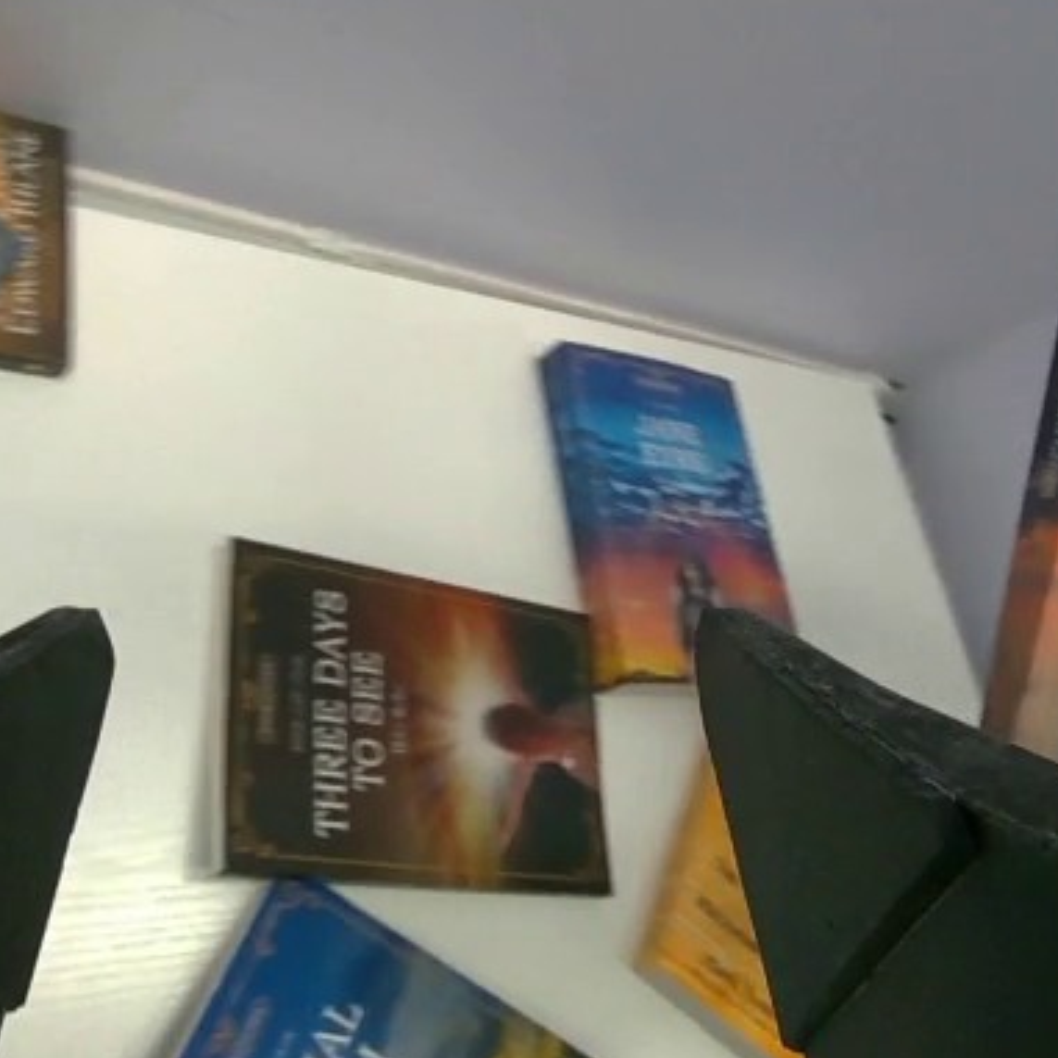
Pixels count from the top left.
If the aim is to nudge the sunset book @ (x=412, y=740) so it ends up nearer the orange book @ (x=701, y=953), should the gripper contact the sunset book @ (x=412, y=740) on its right or left side from the camera's perspective?
=> left
If the orange book @ (x=701, y=953) were moved slightly leftward in the frame, would it get farther from the sunset book @ (x=412, y=740) in the image?
=> no
